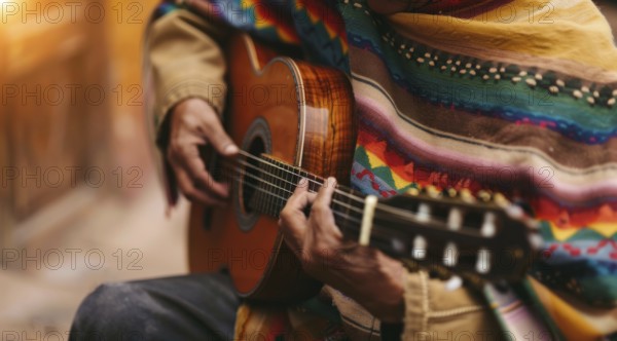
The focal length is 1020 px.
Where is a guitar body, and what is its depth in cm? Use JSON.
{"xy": [285, 136], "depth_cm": 141.4}
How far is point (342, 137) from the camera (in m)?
1.375
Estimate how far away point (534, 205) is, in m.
1.226
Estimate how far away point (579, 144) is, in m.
1.208
